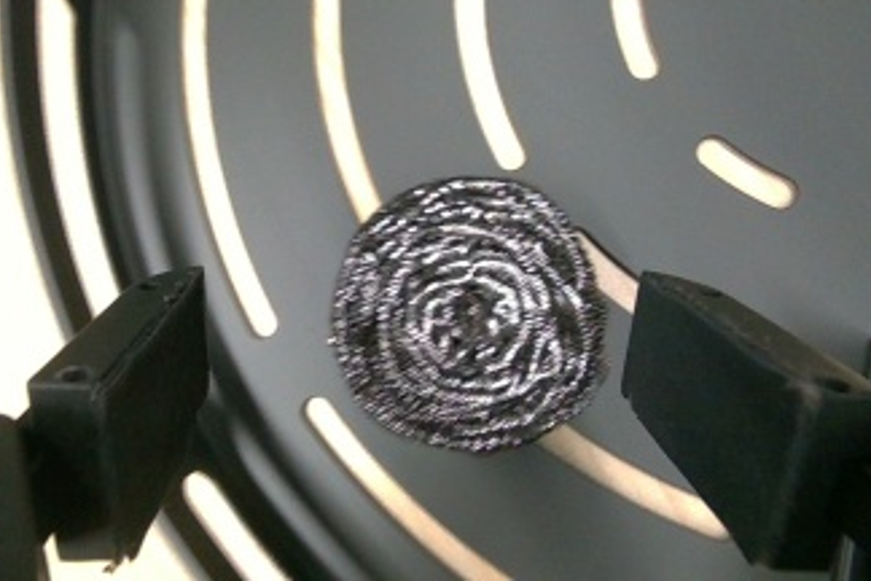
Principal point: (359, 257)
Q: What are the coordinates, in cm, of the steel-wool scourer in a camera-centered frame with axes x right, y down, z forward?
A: (2.3, 1.1, 11.7)
